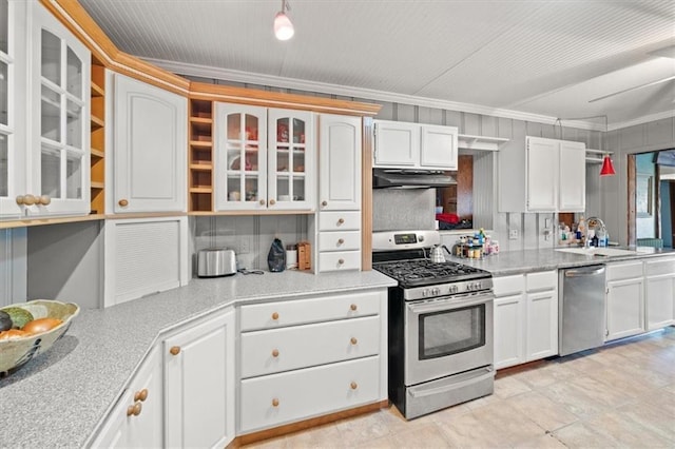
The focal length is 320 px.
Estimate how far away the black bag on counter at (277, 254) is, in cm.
243.8
